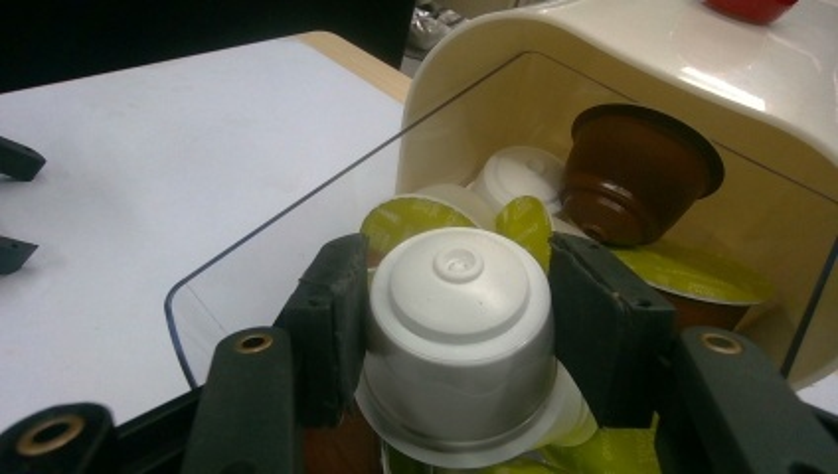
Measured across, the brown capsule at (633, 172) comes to 0.046 m.
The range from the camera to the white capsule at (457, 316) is 0.082 m.
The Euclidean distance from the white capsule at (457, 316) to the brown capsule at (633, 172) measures 0.089 m.
